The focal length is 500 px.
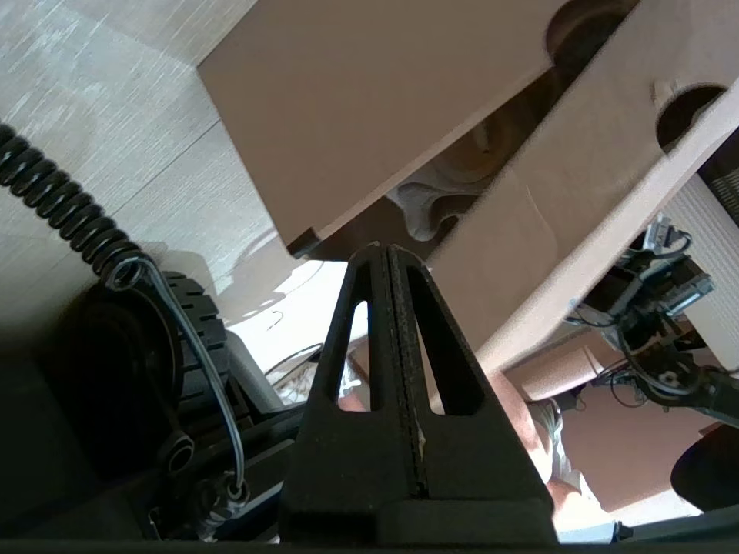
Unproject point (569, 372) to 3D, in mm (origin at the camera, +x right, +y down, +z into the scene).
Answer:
(576, 279, 1507)

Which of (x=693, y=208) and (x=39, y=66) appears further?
(x=693, y=208)

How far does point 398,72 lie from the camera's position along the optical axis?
0.217 m

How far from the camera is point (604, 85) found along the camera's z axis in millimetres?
188

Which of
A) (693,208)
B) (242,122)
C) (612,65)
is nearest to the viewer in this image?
(612,65)

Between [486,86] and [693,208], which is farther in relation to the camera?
[693,208]

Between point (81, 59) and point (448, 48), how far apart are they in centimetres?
16.8

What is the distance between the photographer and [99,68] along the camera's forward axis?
23.8 centimetres

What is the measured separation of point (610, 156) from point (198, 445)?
11.25 inches

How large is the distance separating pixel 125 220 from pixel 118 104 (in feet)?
0.384

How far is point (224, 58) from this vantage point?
26.2 cm

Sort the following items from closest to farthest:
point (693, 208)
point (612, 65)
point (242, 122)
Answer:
point (612, 65) < point (242, 122) < point (693, 208)

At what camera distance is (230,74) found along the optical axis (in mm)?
260

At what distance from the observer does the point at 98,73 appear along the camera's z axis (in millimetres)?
241

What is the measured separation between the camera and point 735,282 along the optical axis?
1.116 meters

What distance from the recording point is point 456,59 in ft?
0.674

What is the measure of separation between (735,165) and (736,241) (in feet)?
0.830

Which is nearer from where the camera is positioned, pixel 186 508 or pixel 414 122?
pixel 414 122

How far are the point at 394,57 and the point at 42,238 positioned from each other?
264 millimetres

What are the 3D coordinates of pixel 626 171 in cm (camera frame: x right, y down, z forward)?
(9.1, -3.8, 18.7)

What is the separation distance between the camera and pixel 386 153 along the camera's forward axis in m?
0.218

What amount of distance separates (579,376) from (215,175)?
4.580 ft

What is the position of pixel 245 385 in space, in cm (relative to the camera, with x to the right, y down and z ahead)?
(-11.5, 9.9, 45.3)
